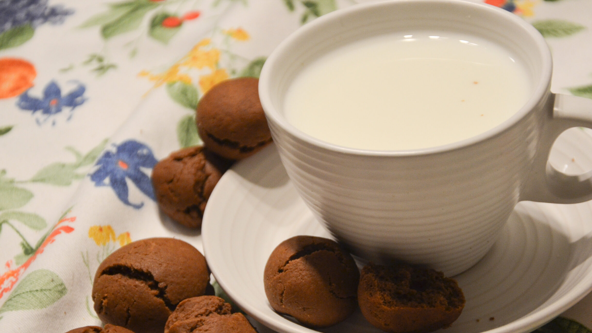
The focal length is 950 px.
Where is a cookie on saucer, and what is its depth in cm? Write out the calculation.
Location: (408, 299)
Edge pixels: (357, 291), (463, 306)
Apparent size = √((463 − 357)² + (306 − 291)²) = 107 px
Actual size ≈ 3.6 cm
Depth = focal length × actual size / apparent size = 950 × 3.6 / 107 = 32.0 cm
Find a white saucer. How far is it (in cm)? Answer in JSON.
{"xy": [489, 288], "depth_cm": 34.8}
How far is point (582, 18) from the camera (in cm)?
45.4
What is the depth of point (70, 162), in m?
0.45
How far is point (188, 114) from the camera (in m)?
0.45
